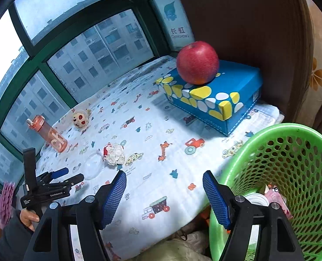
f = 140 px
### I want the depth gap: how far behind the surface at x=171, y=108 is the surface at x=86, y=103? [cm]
Approximately 28.9 cm

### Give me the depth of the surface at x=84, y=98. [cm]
Approximately 69.2 cm

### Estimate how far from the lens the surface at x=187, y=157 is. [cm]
Approximately 25.2 cm

